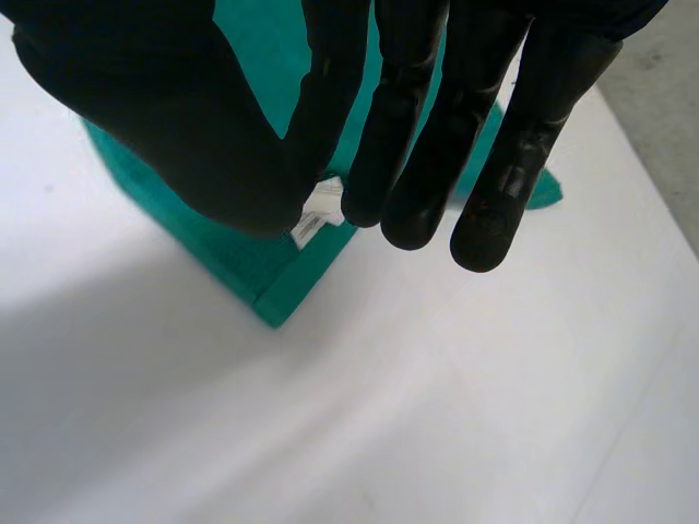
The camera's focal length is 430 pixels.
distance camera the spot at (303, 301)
10.3 in
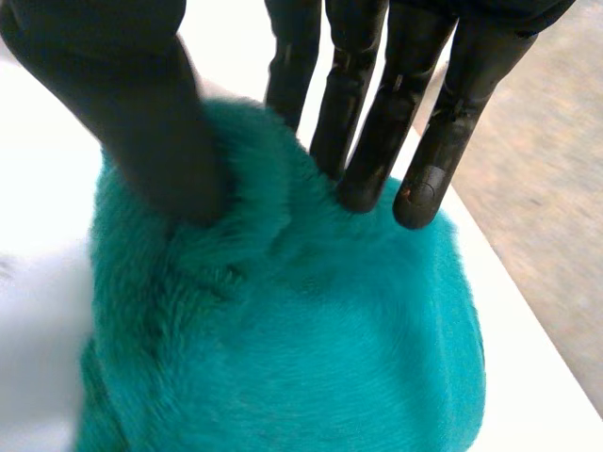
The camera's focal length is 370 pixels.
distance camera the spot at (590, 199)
22.1 in
